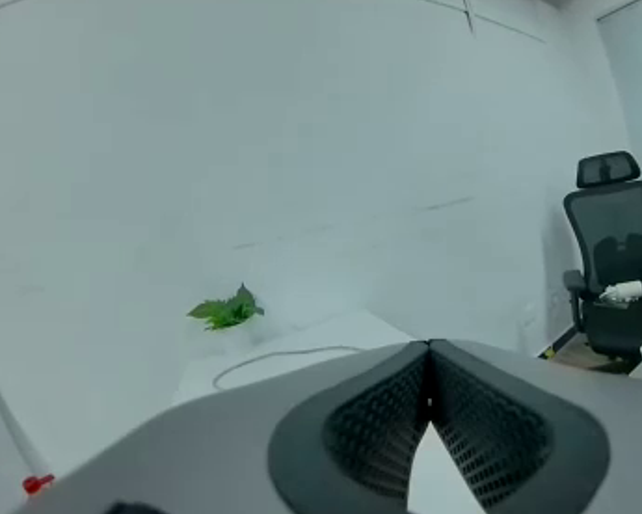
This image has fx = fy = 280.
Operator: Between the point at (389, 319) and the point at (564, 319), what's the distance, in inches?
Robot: 50.8 in
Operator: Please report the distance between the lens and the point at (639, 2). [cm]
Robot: 62.9 cm
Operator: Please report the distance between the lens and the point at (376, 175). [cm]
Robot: 103.3 cm
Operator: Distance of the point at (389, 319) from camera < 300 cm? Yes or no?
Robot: yes
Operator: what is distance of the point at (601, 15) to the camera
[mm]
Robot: 951 mm
